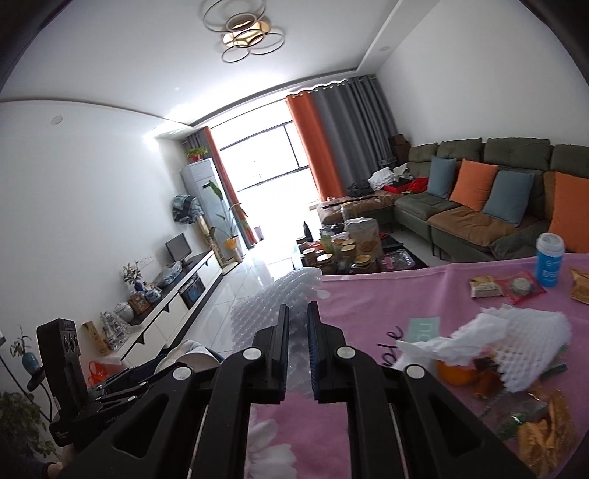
The z-distance from the camera to the pink cloth seen at (386, 294) is 0.37 meters.
The depth of the spot at pixel (166, 304) is 1.76 meters.
The Euclidean distance from the spot at pixel (166, 304) to the pink cloth seen at (386, 294) measures 1.96 meters.
Of the two, the spot at pixel (150, 292) and the spot at pixel (161, 214), the one nearest the camera is the spot at pixel (150, 292).
The estimated depth of the spot at pixel (440, 108) from the camera is 1.79 meters.
From the camera's viewpoint, the farther of the spot at pixel (183, 261) and the spot at pixel (184, 149) is the spot at pixel (184, 149).
